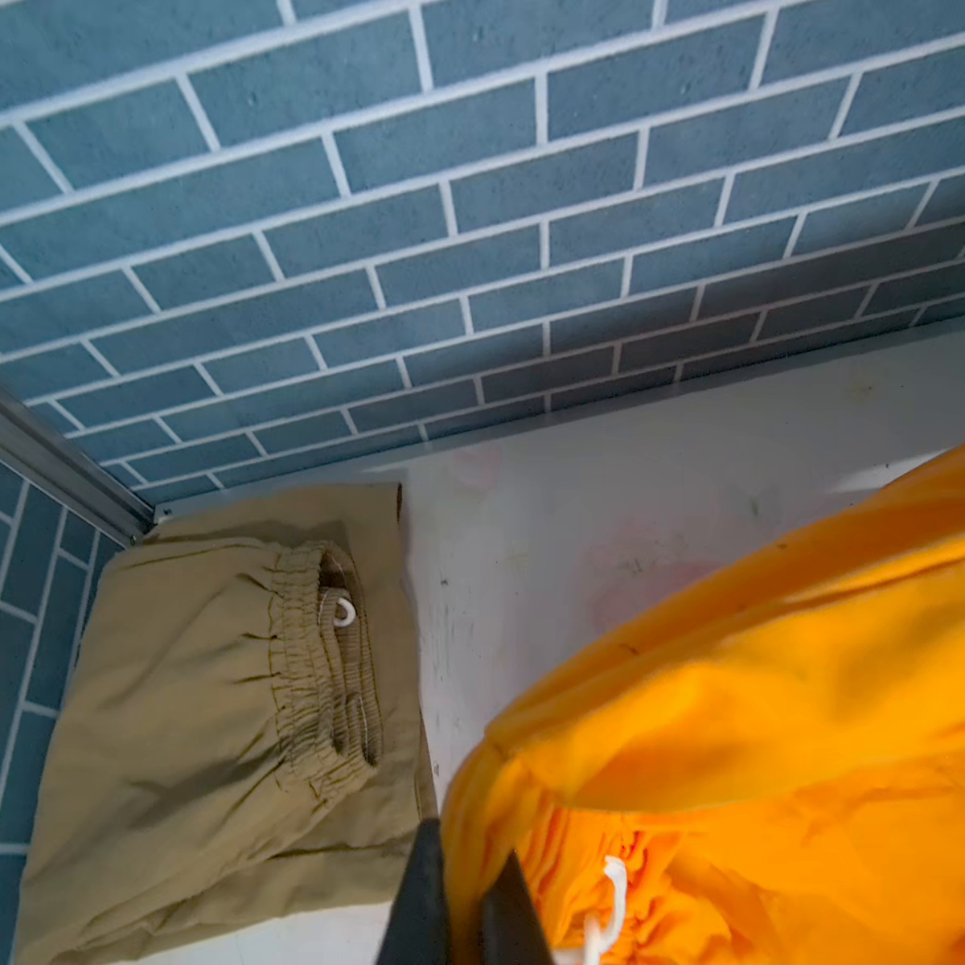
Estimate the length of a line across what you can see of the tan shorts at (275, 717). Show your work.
Actual span ≈ 26.5 cm
Edge pixels: (51, 743), (417, 701)
Span in pixels = √((417 − 51)² + (743 − 701)²) = 368 px
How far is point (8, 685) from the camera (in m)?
0.421
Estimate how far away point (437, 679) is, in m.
0.411
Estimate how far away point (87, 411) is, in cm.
44.4
